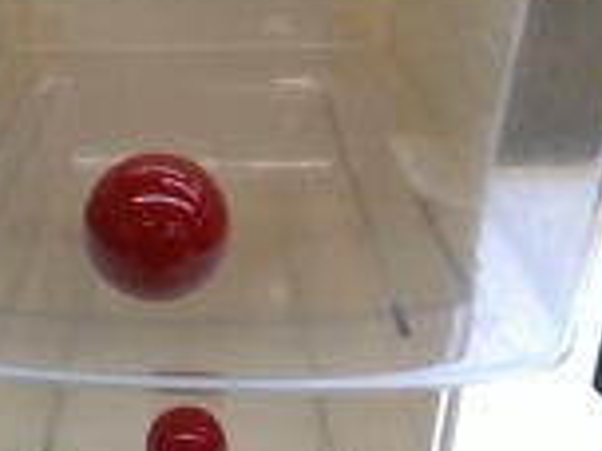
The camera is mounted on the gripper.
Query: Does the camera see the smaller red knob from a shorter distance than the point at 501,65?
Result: No.
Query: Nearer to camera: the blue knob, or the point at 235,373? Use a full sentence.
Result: This photo doesn't show any blue knob.
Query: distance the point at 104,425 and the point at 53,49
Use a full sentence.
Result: From the point at 104,425 to the point at 53,49 it is 0.128 meters.
